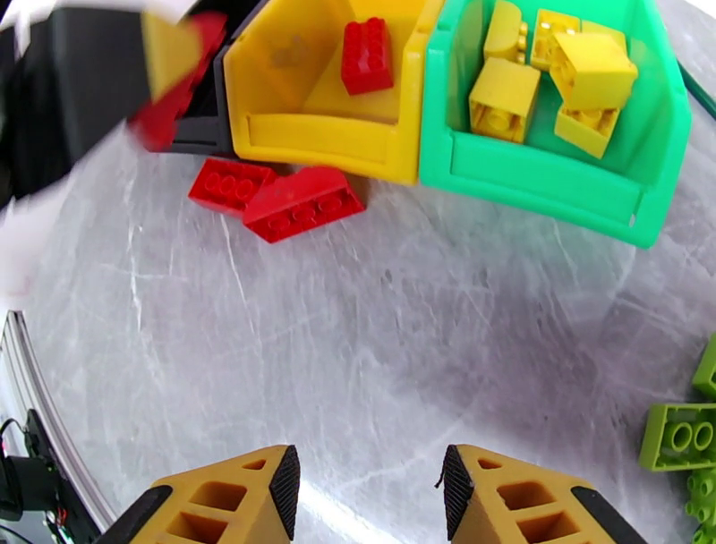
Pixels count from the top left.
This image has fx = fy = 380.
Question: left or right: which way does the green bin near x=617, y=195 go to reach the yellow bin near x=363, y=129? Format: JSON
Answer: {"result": "left"}

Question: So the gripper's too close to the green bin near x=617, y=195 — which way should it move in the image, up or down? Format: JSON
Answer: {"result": "down"}

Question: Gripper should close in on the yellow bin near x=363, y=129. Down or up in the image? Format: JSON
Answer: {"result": "up"}

